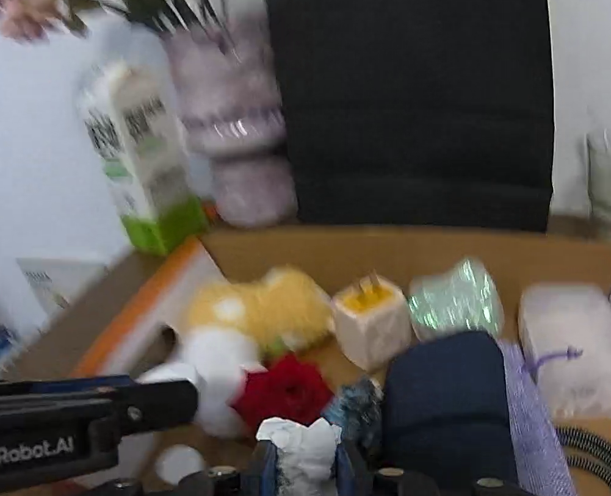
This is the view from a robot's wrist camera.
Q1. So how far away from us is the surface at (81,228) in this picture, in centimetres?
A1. 90.5 centimetres

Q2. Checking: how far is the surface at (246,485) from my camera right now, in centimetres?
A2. 9.4 centimetres

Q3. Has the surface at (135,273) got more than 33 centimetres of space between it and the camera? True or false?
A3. True

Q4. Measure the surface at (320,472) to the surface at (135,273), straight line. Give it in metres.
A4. 0.428 metres

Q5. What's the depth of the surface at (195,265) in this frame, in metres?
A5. 0.358 metres

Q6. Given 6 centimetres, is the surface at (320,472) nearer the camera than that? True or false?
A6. False

